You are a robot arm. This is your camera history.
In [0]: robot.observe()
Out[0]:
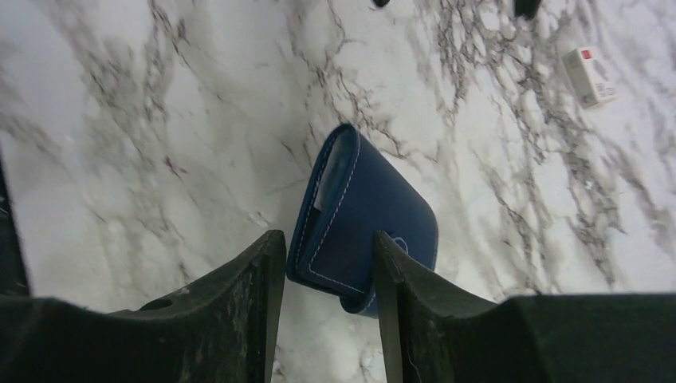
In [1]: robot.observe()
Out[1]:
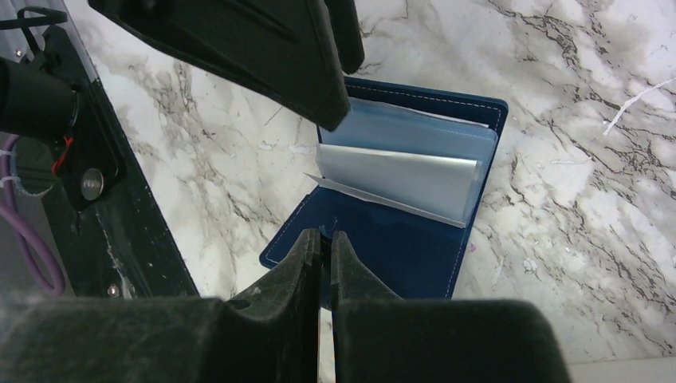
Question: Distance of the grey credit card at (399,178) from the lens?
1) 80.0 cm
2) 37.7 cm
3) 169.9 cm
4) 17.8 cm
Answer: 4) 17.8 cm

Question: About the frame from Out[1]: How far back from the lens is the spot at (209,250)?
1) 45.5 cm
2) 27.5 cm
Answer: 2) 27.5 cm

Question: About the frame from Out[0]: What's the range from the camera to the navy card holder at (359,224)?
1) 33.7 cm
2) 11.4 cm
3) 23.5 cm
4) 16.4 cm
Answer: 4) 16.4 cm

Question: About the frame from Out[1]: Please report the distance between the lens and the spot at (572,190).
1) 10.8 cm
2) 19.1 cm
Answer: 2) 19.1 cm

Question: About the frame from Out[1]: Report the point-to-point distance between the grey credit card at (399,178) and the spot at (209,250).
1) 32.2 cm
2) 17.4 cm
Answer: 2) 17.4 cm

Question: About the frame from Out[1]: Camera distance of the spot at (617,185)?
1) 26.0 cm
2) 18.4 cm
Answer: 2) 18.4 cm

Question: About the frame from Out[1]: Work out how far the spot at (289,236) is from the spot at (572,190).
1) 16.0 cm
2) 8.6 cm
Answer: 1) 16.0 cm

